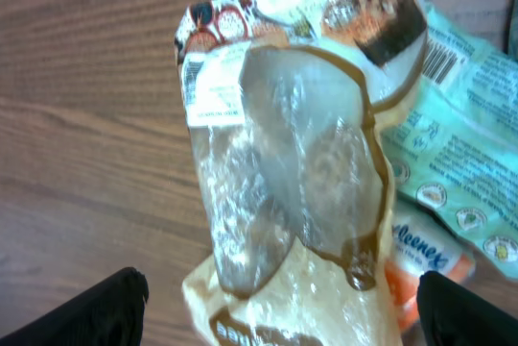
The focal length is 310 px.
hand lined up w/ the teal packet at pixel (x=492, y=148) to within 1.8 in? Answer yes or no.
No

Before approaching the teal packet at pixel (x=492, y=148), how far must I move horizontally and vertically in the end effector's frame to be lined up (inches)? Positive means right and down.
[3, -1]

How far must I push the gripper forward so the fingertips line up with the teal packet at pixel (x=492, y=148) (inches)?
2

